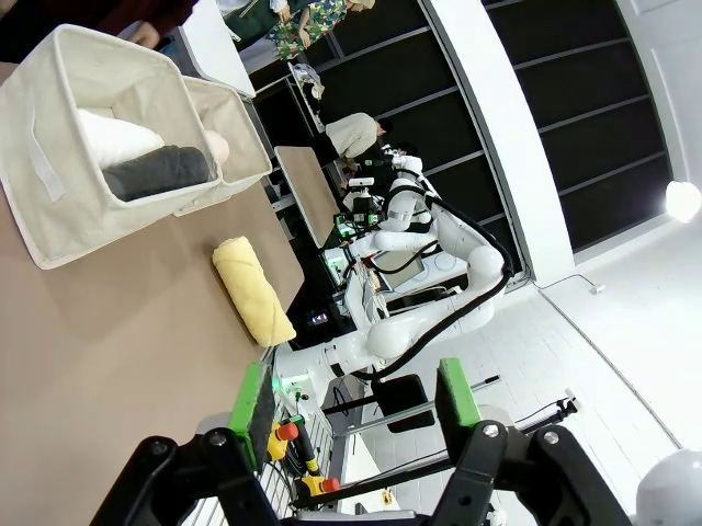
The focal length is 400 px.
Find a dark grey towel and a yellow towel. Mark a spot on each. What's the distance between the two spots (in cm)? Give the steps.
Dark grey towel: pixel (167, 169), depth ≈ 46.0 cm
Yellow towel: pixel (235, 260), depth ≈ 69.4 cm
Gap across the image ≈ 11.4 cm
Depth gap = 69.4 - 46.0 = 23.4 cm
Straight-line distance = sqrt(gap across the image^2 + depth gap^2) = sqrt(11.4^2 + 23.4^2) = 26.0 cm
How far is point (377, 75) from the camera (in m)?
3.80
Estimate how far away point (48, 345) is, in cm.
31.0
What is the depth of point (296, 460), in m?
0.94
